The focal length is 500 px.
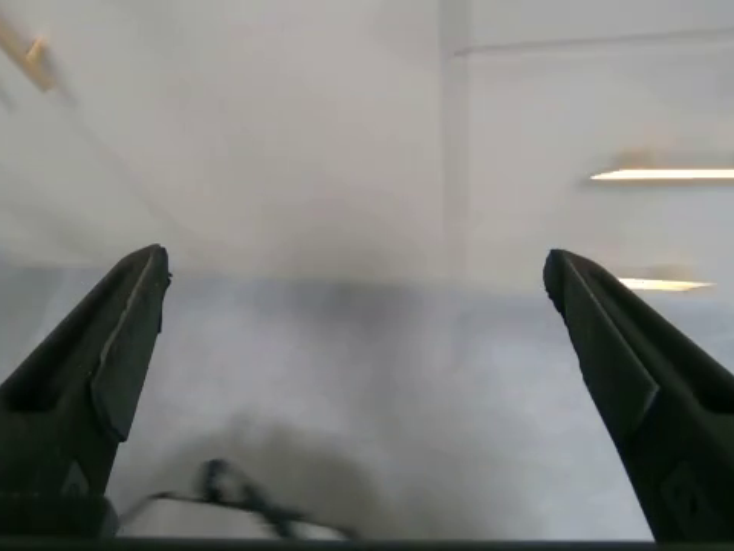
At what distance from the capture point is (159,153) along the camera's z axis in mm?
543

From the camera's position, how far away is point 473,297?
85.6 centimetres

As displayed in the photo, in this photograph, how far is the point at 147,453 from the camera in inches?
32.58

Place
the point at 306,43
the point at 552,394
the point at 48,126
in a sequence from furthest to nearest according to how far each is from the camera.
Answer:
the point at 552,394
the point at 48,126
the point at 306,43

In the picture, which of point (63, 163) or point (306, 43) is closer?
point (306, 43)

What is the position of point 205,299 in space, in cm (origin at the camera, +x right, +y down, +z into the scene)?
(-31.5, 4.6, 94.5)

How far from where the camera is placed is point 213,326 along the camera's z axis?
915mm

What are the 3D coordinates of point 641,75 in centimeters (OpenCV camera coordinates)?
(20.0, -14.7, 38.3)

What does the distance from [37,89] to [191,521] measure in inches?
18.87

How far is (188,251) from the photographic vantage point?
2.533ft

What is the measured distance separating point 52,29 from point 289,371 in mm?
600

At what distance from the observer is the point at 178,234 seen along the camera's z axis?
72.6 cm

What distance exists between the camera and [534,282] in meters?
0.71

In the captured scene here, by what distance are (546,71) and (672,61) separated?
82 mm

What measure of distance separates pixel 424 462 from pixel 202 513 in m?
0.34

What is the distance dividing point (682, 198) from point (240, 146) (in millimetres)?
437

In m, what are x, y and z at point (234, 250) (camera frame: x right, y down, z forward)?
(-0.202, -0.038, 0.741)

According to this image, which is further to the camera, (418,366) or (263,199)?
(418,366)

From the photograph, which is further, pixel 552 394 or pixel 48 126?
pixel 552 394

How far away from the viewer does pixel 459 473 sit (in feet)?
2.42

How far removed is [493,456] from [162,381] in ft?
1.89

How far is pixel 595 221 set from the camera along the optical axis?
1.824 ft

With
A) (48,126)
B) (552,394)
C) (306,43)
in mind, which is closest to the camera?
(306,43)
